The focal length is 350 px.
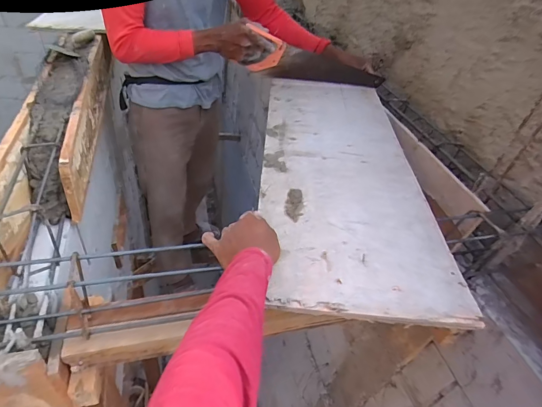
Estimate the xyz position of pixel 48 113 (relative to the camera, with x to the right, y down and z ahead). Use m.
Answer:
(-0.526, -0.213, 0.796)

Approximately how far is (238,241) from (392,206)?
313 millimetres

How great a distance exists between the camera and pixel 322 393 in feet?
5.013

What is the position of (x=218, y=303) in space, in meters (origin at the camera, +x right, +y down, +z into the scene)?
(-0.056, 0.106, 0.365)

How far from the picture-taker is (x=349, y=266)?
1.750 feet

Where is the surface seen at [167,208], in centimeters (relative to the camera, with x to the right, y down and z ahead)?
(-40.2, 2.0, 132.2)

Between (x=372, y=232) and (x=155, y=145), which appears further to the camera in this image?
(x=155, y=145)

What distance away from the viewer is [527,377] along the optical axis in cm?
65.1

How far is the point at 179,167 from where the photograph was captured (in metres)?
1.255

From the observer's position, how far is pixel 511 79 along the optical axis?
31.27 inches

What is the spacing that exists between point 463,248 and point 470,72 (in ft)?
1.436

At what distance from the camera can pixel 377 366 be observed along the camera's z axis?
3.769 feet

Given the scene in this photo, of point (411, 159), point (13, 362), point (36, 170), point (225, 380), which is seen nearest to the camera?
point (225, 380)

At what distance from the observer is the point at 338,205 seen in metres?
0.644

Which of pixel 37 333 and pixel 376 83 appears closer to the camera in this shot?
pixel 37 333

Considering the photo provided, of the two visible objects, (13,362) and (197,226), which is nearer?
(13,362)

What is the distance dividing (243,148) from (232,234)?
2.388m

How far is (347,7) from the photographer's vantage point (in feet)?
4.610

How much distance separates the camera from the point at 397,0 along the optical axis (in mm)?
1132

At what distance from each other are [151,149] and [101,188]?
0.680 ft

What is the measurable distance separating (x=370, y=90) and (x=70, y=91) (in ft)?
2.719

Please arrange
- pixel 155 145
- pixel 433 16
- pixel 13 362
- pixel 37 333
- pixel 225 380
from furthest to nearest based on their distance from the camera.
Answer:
pixel 155 145
pixel 433 16
pixel 37 333
pixel 13 362
pixel 225 380

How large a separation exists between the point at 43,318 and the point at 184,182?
799mm
